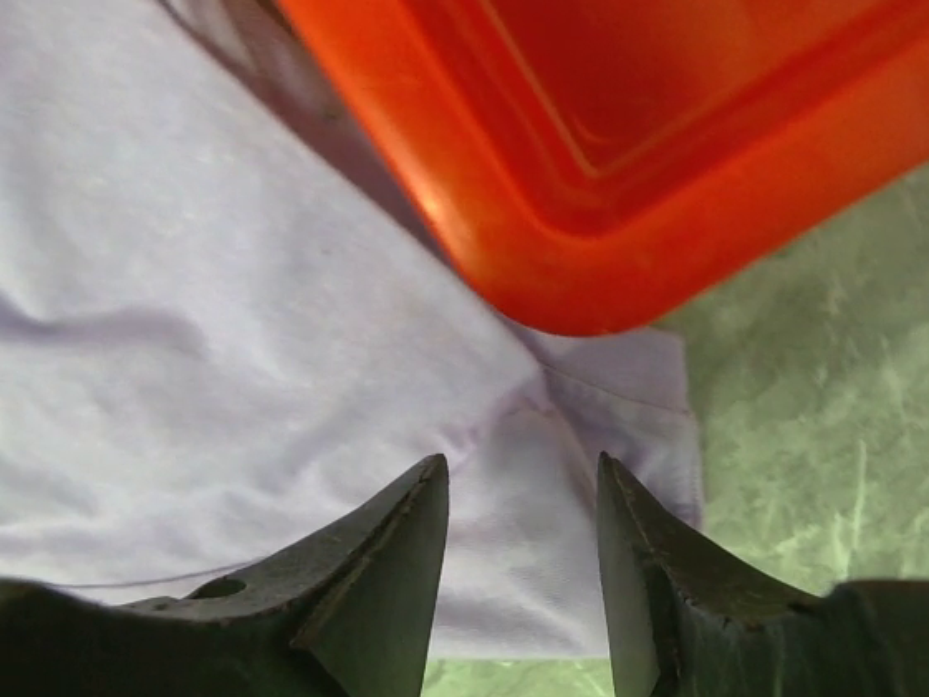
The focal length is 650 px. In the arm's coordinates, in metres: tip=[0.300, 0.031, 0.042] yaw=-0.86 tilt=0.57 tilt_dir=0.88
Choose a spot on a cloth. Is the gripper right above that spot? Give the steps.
Cloth: at (240, 343)
Spot straight below the gripper: (530, 445)
Error right in the picture ~ -0.076 m
Error up in the picture ~ 0.025 m
Picture right, in the arm's axes = (cos(yaw), sin(yaw)) = (cos(-0.86), sin(-0.86)) = (0.652, -0.758)
Picture up, in the arm's axes = (-sin(yaw), cos(yaw)) = (0.758, 0.652)
Move = error right * picture right + error up * picture up = -0.076 * (0.652, -0.758) + 0.025 * (0.758, 0.652) = (-0.031, 0.074) m
Goal = tip + move = (0.300, 0.031) + (-0.031, 0.074) = (0.269, 0.105) m
Distance to move = sqrt((-0.031)**2 + 0.074**2) = 0.080 m
Lined up (within 0.02 m)? 0.080 >= 0.02, so no
